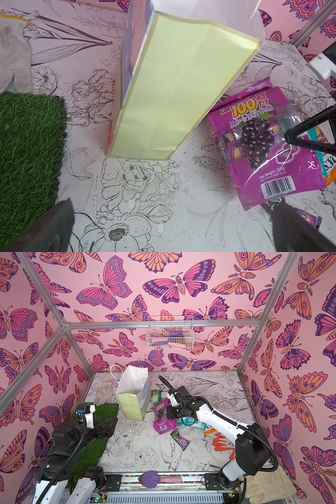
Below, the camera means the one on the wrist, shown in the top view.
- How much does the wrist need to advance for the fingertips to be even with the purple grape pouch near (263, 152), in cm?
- 18.7 cm more.
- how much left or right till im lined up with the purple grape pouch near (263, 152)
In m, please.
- 0.149 m right, more or less.
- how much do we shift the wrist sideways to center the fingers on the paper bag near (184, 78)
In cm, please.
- 1.6 cm right, approximately.
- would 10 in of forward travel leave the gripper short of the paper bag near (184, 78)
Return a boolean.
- false
